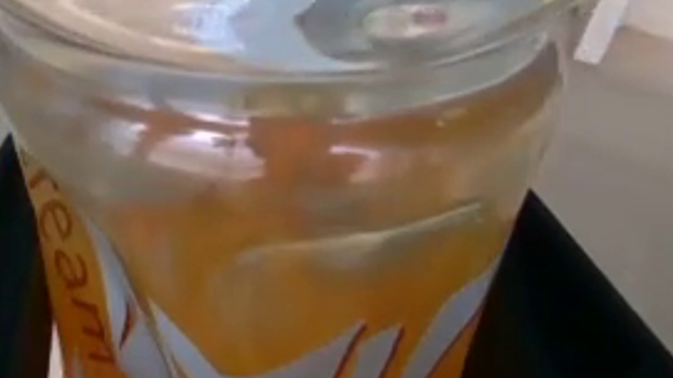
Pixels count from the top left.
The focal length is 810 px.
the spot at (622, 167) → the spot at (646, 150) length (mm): 35
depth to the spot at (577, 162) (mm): 487
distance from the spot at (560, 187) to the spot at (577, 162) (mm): 34
